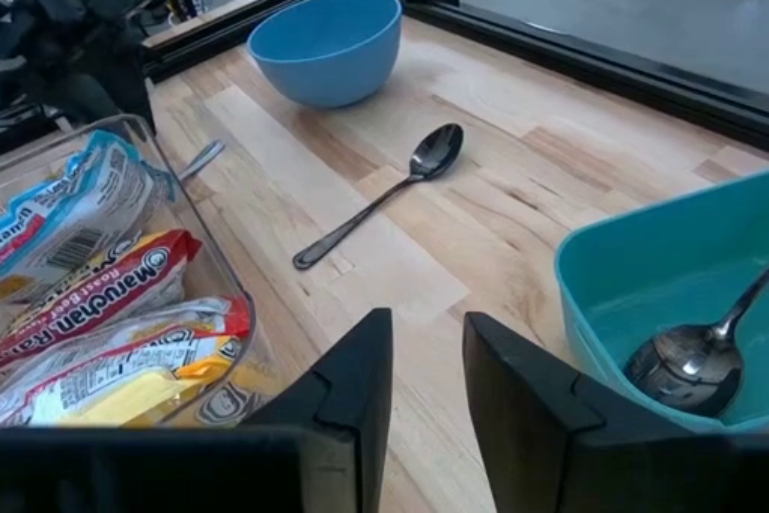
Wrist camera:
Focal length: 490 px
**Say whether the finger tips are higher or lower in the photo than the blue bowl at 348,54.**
lower

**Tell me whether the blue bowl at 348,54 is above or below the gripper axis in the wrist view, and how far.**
6.3 centimeters up

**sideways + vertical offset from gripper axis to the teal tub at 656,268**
14.0 centimeters right, 4.9 centimeters down

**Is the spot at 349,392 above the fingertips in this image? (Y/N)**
N

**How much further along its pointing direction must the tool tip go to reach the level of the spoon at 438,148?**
roughly 29.3 centimeters

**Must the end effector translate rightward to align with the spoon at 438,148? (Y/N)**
Y

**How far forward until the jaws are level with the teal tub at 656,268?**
roughly 15.2 centimeters

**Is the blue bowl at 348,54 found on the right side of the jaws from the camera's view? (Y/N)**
N

